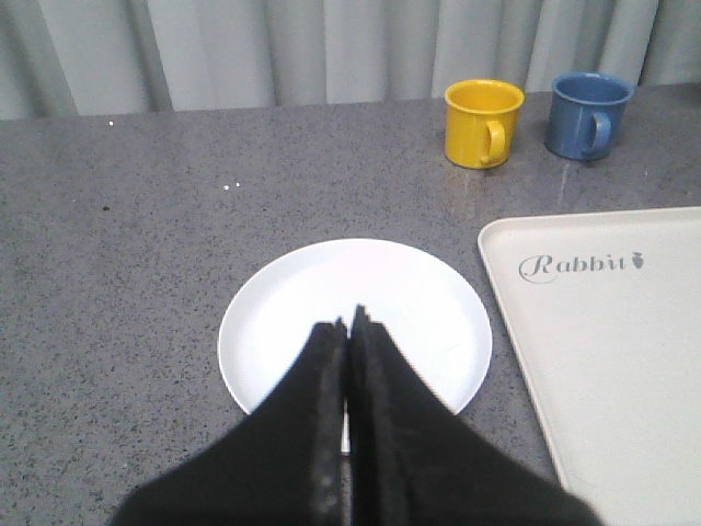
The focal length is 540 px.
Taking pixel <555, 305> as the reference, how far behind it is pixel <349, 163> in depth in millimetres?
Just about 176 mm.
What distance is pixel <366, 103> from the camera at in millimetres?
It's 686 mm away.
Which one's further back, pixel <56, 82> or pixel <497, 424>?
The more distant is pixel <56, 82>.
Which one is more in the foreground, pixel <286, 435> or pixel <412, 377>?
Closer: pixel <286, 435>
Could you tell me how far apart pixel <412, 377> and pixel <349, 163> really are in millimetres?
Approximately 492 mm.
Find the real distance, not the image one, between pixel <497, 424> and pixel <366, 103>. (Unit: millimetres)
Around 462 mm.
